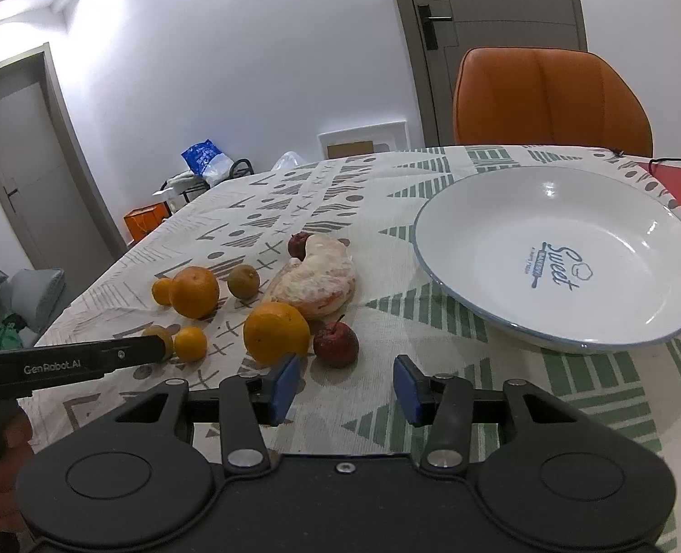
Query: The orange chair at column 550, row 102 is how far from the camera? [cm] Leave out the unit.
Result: 57.1
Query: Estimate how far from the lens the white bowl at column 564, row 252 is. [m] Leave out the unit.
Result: 0.209
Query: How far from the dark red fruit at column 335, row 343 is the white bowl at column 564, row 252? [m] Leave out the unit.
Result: 0.177
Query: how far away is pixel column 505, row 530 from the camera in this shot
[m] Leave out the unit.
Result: 0.036
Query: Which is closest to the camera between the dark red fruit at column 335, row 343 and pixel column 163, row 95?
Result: dark red fruit at column 335, row 343
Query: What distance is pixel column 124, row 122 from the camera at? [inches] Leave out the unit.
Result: 75.6
